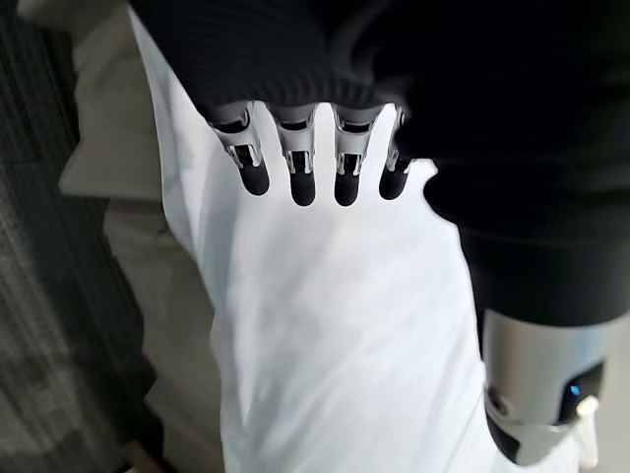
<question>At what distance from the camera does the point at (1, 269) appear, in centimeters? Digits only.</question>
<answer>55.4</answer>
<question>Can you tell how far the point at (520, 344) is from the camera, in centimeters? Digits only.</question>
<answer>6.6</answer>
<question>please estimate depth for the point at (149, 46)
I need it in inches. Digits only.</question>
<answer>6.7</answer>
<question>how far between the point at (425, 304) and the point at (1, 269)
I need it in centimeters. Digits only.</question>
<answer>72.7</answer>
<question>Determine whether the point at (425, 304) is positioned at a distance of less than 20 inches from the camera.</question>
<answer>yes</answer>
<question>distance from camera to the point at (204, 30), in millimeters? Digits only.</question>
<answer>60</answer>
